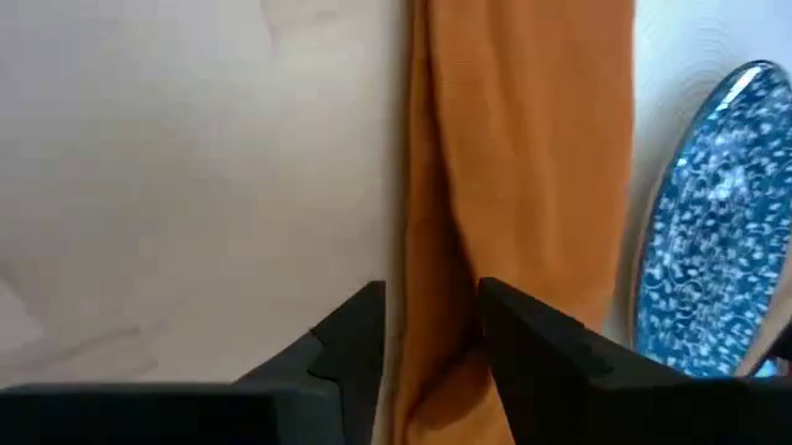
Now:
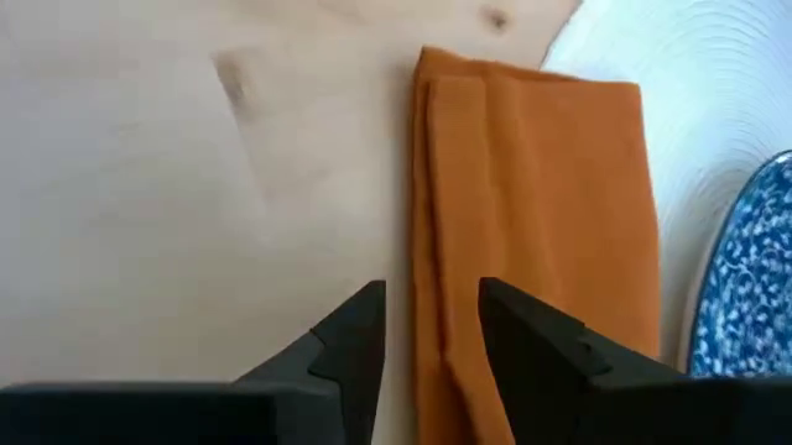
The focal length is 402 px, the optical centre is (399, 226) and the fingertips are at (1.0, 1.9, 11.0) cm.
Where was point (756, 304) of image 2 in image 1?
[707, 210]
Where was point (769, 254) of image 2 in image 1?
[724, 165]
